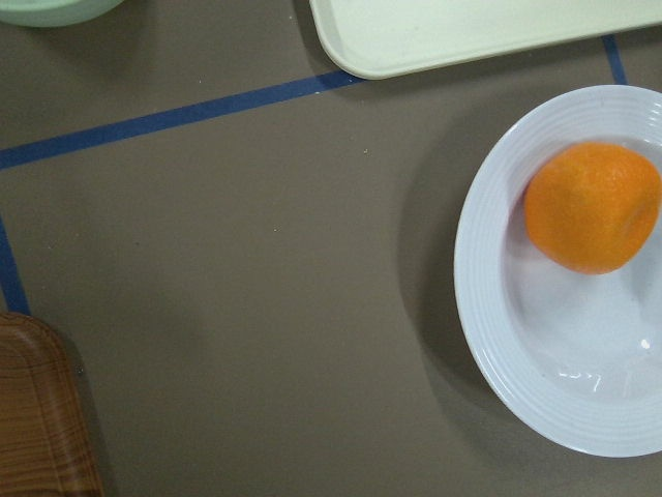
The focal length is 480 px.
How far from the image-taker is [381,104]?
0.980 ft

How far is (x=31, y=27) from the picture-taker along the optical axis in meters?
0.262

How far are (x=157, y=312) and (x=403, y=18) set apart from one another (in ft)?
0.762

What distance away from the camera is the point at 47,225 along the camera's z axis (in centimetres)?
26.2

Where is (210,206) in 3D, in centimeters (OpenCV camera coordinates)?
(-7.0, -2.5, 27.8)

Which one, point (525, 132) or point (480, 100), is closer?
point (525, 132)

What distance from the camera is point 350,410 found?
29.1 cm

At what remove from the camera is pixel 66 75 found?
265 millimetres

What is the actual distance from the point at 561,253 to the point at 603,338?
0.073 meters

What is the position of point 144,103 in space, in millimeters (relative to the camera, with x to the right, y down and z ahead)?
(-106, -84, 273)

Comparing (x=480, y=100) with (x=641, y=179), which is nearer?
(x=641, y=179)

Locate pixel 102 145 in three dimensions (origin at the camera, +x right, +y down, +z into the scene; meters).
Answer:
(-0.127, -0.059, 0.268)

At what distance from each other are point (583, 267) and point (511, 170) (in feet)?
0.243

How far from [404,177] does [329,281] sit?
0.080 metres

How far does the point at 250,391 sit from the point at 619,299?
0.248 meters

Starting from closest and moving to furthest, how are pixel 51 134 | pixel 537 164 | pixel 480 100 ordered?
pixel 51 134, pixel 537 164, pixel 480 100

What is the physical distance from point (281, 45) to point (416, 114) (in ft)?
0.303

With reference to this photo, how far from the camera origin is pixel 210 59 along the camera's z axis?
0.280 metres

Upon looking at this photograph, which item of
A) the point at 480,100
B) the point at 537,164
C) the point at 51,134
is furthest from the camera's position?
the point at 480,100

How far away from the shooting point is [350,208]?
29.4cm

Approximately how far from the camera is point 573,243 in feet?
0.919

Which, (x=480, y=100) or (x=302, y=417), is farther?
(x=480, y=100)

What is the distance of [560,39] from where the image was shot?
310mm
